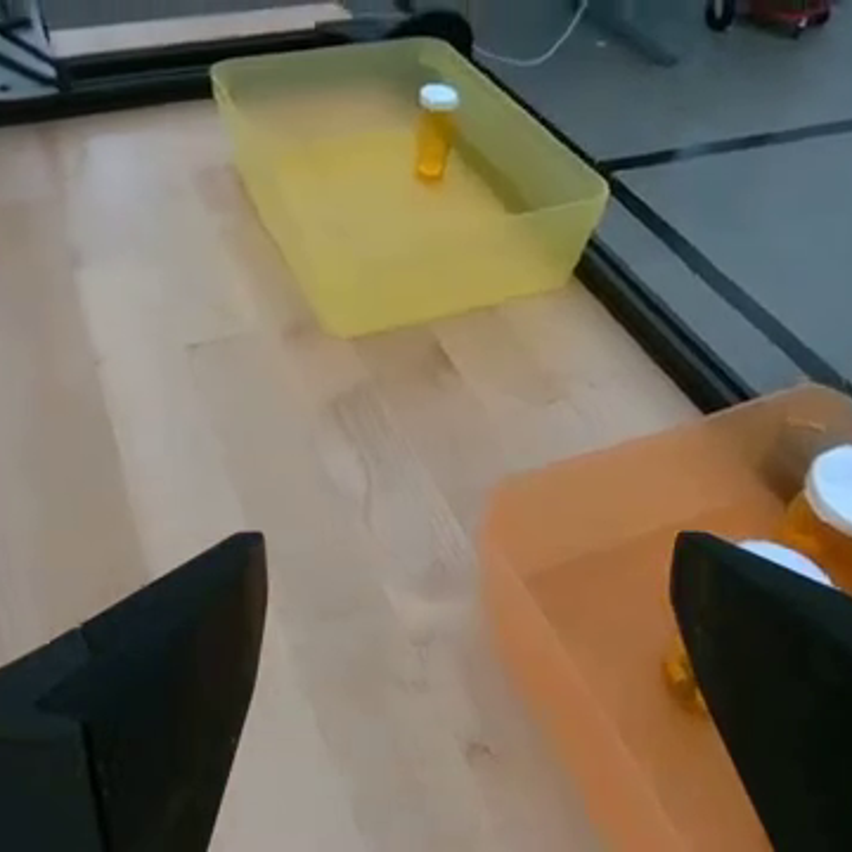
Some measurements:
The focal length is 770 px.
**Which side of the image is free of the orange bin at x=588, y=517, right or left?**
left

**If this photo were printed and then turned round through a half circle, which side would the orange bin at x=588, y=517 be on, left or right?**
left

